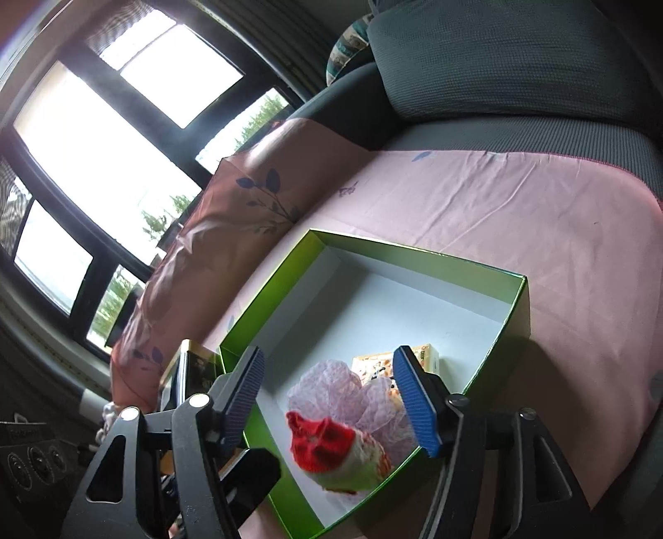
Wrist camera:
Pixel [484, 177] and pixel [275, 68]: how much farther off is the second one? Round it. Don't use digits. Fifty-four centimetres
What depth would a depth sensor at the camera report for pixel [368, 420]? Round it. Don't use digits. Fourteen centimetres
Find the distance between pixel [156, 291] and the camera. Round it. Don't use digits. Fifty-nine centimetres
Distance from camera: which is greater, pixel [442, 392] or pixel [431, 280]? Pixel [431, 280]
How far apart, point to point, are pixel [431, 280] and pixel [442, 392]? Round it. Don't use digits. Thirteen centimetres
Give the depth of pixel [363, 421] relative to the camera. Round it. Don't use digits. Fourteen centimetres
Distance, pixel [368, 420] to pixel [484, 177]? Round it. Don't use digits. Thirty-two centimetres
